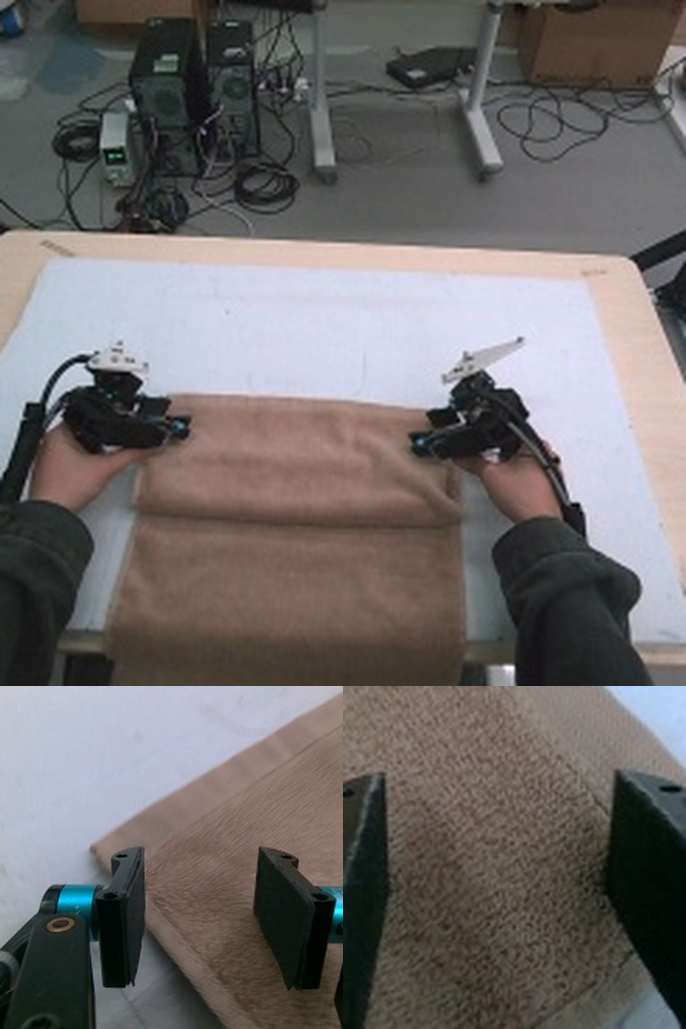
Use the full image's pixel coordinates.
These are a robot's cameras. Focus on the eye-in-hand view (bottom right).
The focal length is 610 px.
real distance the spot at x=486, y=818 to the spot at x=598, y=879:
0.024 metres.
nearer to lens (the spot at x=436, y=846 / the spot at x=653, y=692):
The spot at x=436, y=846.
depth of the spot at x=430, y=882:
0.111 metres.
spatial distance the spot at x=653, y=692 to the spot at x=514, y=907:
0.068 metres.
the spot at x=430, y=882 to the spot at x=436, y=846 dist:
0.008 metres.
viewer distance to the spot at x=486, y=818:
0.120 metres.
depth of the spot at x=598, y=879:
0.116 metres.
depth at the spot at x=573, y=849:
0.118 metres.
